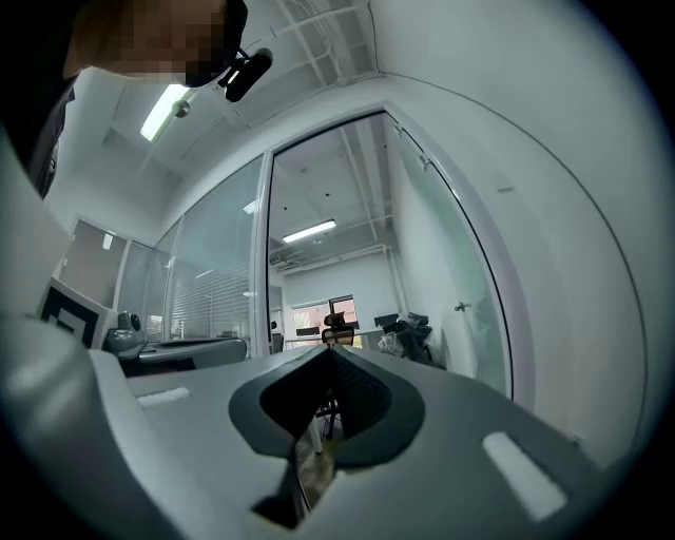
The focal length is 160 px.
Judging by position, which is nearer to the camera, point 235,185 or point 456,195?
point 456,195

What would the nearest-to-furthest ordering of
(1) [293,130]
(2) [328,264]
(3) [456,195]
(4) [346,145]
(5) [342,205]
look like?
(3) [456,195], (1) [293,130], (4) [346,145], (5) [342,205], (2) [328,264]

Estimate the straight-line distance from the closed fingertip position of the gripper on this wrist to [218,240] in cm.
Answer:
121.0

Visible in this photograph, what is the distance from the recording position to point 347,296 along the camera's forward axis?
490.1cm

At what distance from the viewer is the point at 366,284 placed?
4.762 metres

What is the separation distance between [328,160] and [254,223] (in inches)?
99.53

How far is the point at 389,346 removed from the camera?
232.9cm

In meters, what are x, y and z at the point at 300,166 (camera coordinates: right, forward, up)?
(-0.637, 2.660, 1.914)

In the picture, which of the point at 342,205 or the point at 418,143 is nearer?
the point at 418,143

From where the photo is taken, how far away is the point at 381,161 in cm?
275.6

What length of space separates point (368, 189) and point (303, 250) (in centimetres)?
288.8

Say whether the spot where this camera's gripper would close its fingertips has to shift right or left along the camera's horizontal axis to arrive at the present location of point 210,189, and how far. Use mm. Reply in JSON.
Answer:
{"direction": "left", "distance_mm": 1231}

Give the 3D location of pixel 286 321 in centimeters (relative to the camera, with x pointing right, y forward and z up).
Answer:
(-163.3, 518.8, -181.3)

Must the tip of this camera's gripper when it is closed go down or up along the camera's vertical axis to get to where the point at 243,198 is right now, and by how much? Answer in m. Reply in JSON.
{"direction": "up", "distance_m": 0.541}

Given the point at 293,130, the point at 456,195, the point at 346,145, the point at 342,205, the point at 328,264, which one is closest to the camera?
the point at 456,195

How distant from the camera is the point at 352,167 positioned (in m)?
2.794

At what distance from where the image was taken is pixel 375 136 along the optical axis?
2.254m

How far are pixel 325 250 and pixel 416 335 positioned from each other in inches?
151.56

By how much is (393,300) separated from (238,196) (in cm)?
433.4

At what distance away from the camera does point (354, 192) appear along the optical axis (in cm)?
346.5

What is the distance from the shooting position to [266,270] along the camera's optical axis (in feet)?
2.436

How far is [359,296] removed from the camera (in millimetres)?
4729

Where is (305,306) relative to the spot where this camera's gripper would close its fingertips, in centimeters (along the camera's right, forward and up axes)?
(-97.6, 520.4, -125.1)

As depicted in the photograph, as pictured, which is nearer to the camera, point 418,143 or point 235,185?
point 418,143

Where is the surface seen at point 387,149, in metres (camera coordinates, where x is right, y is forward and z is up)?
(0.985, 2.462, 2.195)

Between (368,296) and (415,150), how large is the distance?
4232 mm

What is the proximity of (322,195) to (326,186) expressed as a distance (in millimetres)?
300
